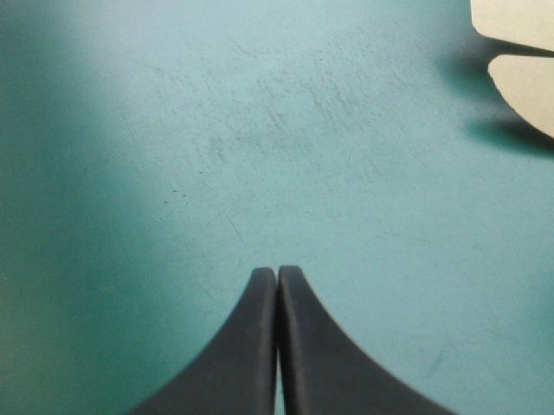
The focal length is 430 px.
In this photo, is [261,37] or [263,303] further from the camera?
[261,37]

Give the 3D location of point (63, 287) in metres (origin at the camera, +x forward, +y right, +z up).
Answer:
(0.321, -0.156, -0.075)

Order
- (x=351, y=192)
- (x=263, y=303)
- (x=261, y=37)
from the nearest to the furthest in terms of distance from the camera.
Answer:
(x=263, y=303) → (x=351, y=192) → (x=261, y=37)

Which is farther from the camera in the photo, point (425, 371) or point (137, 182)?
point (137, 182)

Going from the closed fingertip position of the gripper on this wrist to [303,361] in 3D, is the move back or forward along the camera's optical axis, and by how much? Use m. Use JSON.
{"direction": "back", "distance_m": 0.047}

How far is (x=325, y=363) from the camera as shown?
0.236 feet

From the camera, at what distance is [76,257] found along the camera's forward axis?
33.6cm

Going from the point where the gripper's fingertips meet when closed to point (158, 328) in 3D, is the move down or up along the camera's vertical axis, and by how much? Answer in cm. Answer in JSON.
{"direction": "down", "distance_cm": 6.8}

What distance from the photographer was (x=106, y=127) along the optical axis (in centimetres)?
42.5

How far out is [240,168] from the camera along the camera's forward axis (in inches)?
15.29

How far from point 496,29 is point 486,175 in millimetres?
165

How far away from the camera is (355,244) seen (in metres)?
0.34

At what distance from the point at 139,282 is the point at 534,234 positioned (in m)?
0.31

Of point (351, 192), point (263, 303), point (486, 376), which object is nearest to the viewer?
point (263, 303)

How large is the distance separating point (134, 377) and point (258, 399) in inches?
10.01

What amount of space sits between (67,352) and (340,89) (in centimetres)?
34.0

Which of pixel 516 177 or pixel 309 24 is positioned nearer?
pixel 516 177

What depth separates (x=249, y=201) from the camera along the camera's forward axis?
0.36 metres

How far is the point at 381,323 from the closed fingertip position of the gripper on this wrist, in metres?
0.20

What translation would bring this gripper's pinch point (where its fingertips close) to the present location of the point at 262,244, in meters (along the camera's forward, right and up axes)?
(0.219, -0.010, -0.015)

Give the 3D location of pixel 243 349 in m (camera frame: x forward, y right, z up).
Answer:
(0.077, -0.005, -0.029)

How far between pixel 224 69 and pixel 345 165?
18.7 centimetres

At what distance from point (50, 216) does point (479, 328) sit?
341mm

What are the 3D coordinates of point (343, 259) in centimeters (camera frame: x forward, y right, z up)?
(32.8, 5.3, -5.7)

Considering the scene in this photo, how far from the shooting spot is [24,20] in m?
0.55

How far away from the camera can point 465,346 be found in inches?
11.28

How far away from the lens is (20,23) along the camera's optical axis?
1.774ft
